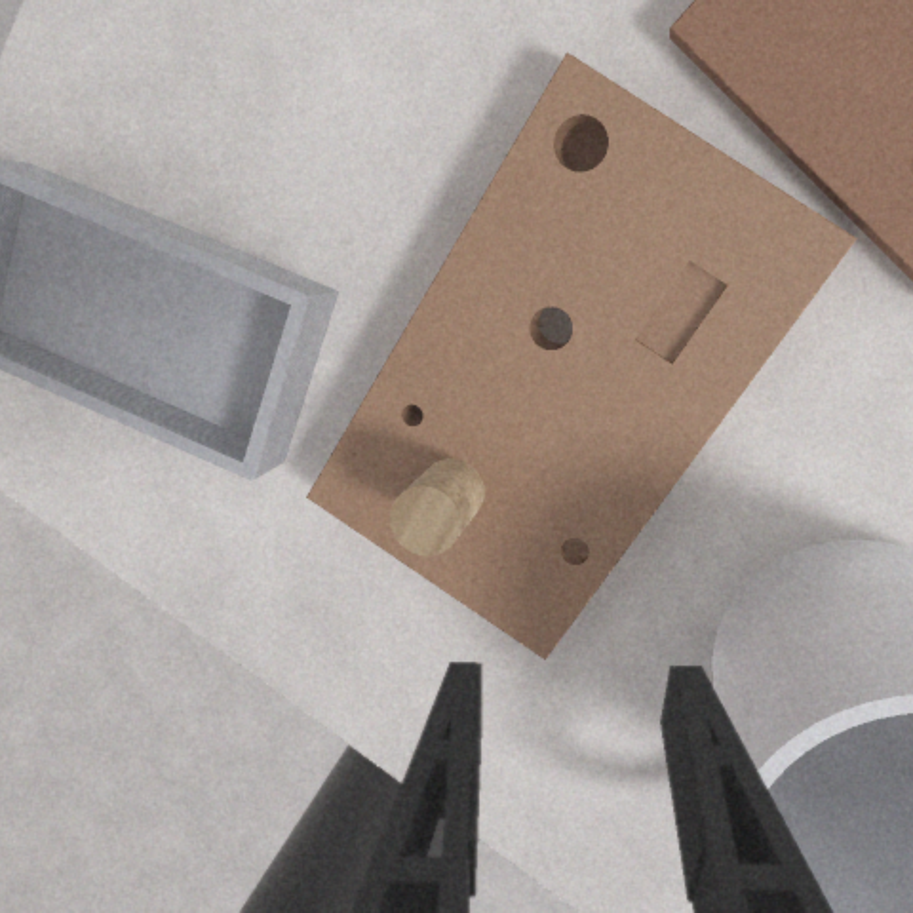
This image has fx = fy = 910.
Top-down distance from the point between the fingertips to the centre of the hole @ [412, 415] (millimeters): 75
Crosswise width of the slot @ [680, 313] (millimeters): 14
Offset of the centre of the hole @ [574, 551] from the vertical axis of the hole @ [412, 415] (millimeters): 73
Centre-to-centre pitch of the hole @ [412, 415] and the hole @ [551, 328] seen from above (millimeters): 56
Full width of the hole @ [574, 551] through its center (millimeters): 10
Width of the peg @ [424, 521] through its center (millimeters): 23
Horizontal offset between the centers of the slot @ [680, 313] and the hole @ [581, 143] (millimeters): 61
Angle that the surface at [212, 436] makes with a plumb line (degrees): 1
